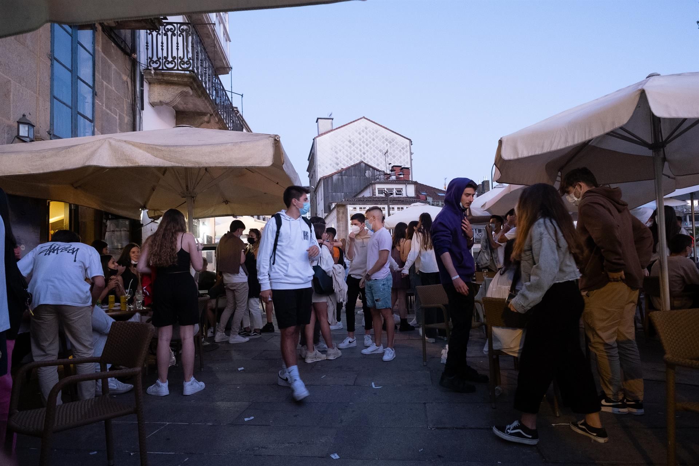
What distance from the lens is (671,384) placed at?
252cm

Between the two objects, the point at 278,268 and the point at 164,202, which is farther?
the point at 164,202

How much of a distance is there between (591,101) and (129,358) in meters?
4.47

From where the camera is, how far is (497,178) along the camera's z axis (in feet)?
18.8

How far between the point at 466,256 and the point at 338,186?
44231 mm

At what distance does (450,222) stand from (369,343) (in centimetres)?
287

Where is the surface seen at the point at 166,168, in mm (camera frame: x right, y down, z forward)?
(-2686, -947, 6980)

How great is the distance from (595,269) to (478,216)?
7.16 metres

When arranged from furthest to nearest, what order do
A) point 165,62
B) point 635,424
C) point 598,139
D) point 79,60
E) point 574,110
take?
point 165,62 > point 79,60 > point 598,139 > point 574,110 > point 635,424

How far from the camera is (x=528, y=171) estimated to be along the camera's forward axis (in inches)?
238

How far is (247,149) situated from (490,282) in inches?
120

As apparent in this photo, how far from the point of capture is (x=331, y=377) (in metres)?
5.35

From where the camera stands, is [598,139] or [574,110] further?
[598,139]

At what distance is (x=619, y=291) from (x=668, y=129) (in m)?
2.62

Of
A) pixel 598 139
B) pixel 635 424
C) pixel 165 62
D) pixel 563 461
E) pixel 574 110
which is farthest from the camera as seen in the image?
pixel 165 62

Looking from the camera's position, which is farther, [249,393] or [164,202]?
[164,202]

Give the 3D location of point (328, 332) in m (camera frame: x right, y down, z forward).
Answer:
(-0.28, 1.32, 6.33)

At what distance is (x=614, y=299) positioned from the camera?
12.5 ft

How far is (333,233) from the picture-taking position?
906 cm

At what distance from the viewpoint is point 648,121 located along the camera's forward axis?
5.17 m

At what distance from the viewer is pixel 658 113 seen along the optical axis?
11.3 ft

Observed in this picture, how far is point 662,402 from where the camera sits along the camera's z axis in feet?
13.3

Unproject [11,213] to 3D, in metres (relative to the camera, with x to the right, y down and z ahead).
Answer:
(-4.74, -0.28, 6.69)
